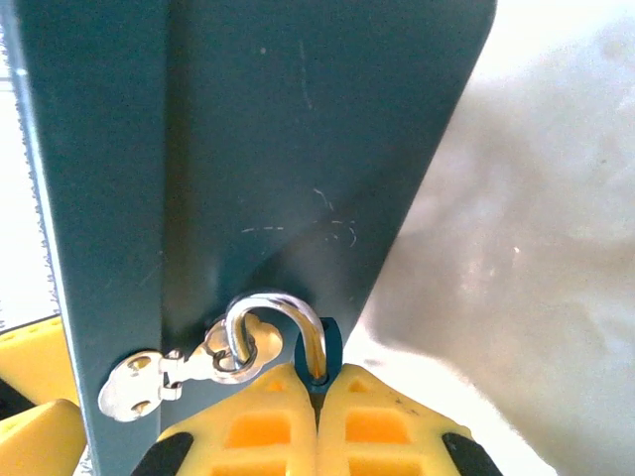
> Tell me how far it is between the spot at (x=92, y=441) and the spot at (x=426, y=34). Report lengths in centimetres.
10.5
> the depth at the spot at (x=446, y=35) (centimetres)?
6.8
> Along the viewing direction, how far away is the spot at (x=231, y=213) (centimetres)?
6.8
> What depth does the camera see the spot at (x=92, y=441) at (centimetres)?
8.4
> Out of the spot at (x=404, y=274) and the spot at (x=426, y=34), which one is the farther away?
spot at (x=404, y=274)
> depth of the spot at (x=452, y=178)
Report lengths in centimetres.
8.5
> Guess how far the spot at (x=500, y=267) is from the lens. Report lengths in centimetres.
7.9
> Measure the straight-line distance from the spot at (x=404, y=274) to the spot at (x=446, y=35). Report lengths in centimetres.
5.6
